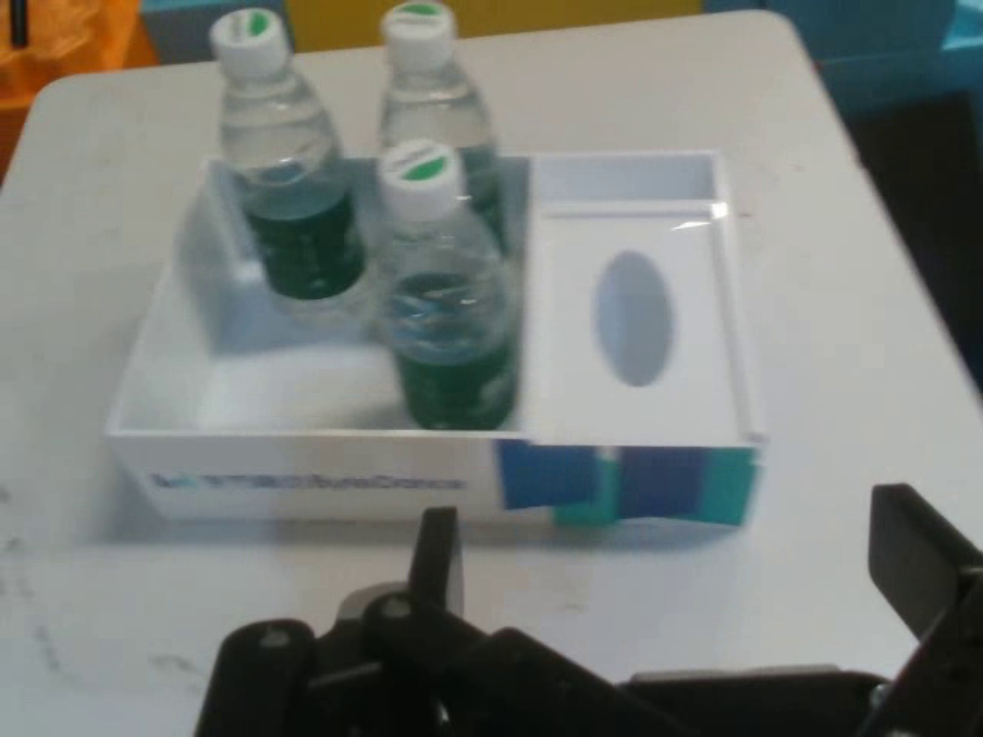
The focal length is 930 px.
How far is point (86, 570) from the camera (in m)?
0.473
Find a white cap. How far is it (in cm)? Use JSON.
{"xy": [251, 46], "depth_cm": 42.8}
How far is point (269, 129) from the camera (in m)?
0.456
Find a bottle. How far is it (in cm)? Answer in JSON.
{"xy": [446, 275], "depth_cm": 39.2}
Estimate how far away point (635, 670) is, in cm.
42.7
